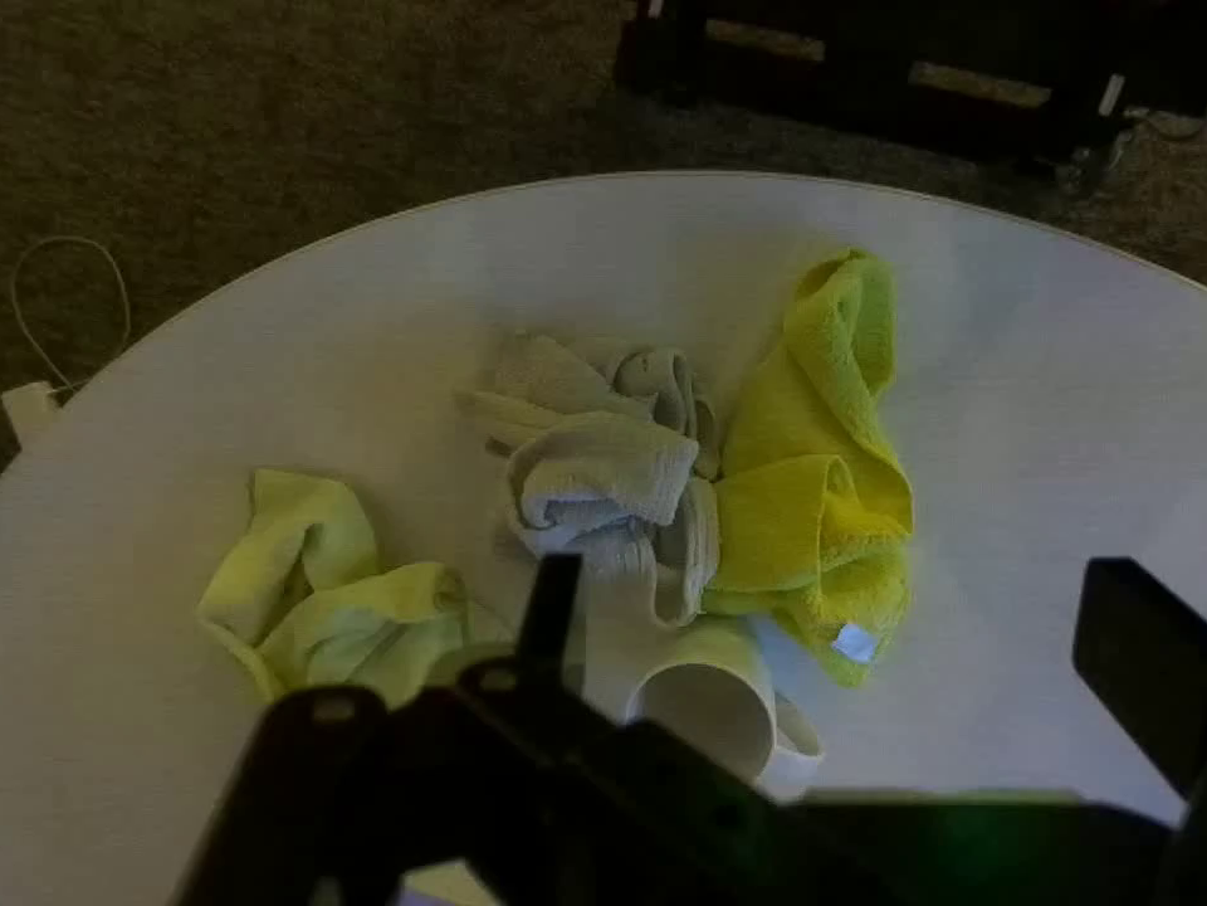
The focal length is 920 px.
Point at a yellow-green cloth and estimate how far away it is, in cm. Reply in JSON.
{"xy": [815, 495], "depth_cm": 49.2}
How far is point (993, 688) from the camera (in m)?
0.562
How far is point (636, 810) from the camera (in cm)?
8.5
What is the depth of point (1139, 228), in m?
1.137
